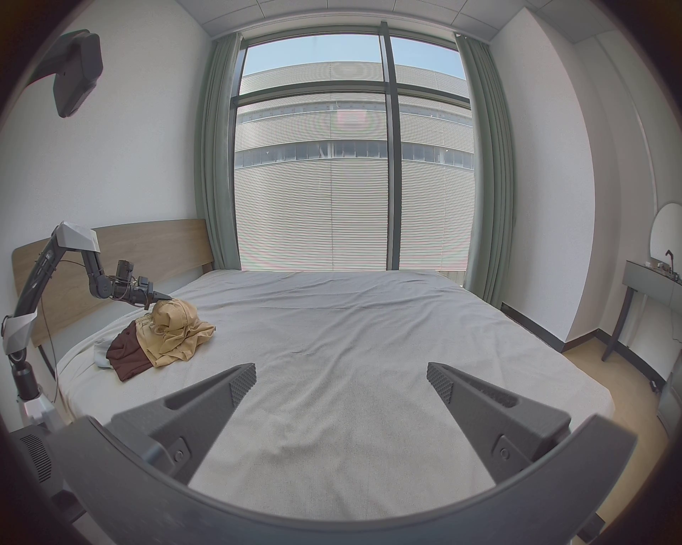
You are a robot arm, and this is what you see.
What depth does the camera see the surface at (355, 175) at, in metres? Use a full sentence. Answer: The surface at (355, 175) appears at a camera distance of 1.45 meters.
Relative to the surface at (379, 301), how far back does the surface at (303, 214) sit, in metres? Use a full sentence. Answer: The distance from the camera to the surface at (303, 214) minus the distance to the surface at (379, 301) comes out to 0.64 meters.
Can you tell how far the surface at (266, 130) is from the camera, in metres? Use a full sentence. Answer: The camera sees the surface at (266, 130) at a depth of 1.33 meters.
